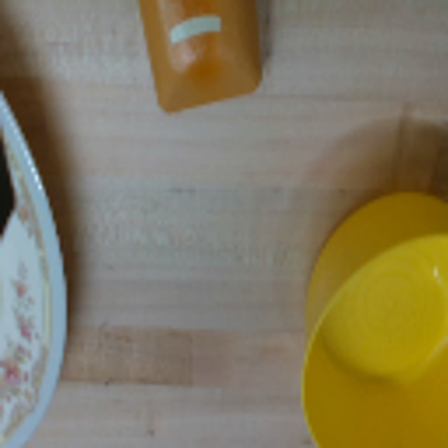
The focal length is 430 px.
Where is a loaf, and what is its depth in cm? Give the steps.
Pixel: (204, 50)
Opposite edges: (152, 56), (260, 56)
Span in pixels = 260 − 152 = 108 px
True span ≈ 4.5 cm
Distance from the camera = focal length × true span / span in pixels = 430 × 4.5 / 108 = 17.9 cm
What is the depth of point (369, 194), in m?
0.224
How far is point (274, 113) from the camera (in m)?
0.210
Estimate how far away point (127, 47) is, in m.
0.198
